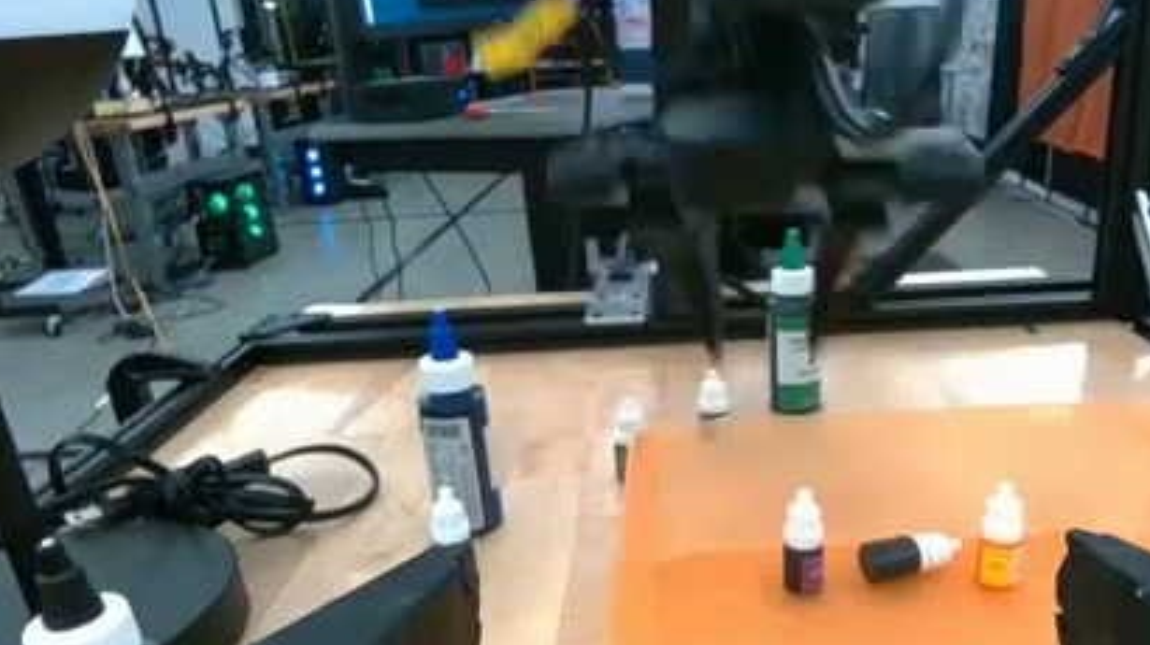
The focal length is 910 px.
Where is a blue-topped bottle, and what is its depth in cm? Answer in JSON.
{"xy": [455, 408], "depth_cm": 45.2}
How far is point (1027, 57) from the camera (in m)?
4.332
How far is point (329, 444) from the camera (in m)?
0.565
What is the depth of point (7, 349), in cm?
323.4
